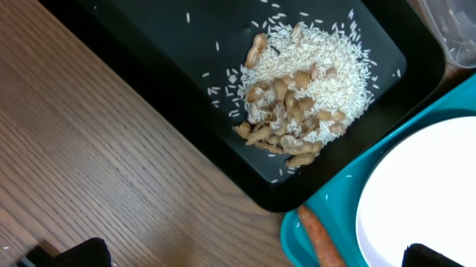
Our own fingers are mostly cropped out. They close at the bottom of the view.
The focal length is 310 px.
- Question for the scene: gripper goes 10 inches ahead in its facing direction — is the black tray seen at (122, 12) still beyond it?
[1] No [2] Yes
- 1
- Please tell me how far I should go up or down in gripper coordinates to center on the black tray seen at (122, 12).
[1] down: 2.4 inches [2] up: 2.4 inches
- 2
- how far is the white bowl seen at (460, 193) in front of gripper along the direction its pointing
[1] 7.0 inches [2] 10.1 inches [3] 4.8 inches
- 1
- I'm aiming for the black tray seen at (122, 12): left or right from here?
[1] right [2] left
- 2
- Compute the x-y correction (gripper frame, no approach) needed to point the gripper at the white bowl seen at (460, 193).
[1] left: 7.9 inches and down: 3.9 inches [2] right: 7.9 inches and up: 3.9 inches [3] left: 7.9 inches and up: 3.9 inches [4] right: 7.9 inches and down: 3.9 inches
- 4
